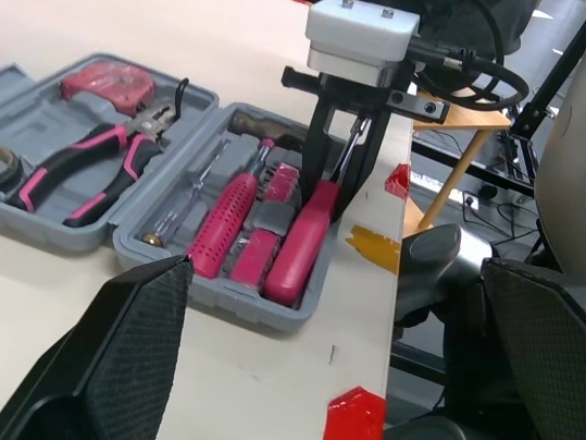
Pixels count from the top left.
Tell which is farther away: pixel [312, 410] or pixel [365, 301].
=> pixel [365, 301]
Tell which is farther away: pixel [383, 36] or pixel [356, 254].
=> pixel [356, 254]
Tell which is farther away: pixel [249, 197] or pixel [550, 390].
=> pixel [249, 197]
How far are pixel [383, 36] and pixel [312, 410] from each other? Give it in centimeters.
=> 18.5 cm
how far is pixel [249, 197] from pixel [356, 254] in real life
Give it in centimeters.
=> 8.5 cm
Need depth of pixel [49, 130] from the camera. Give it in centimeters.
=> 29.8 cm
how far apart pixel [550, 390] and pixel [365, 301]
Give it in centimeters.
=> 20.2 cm
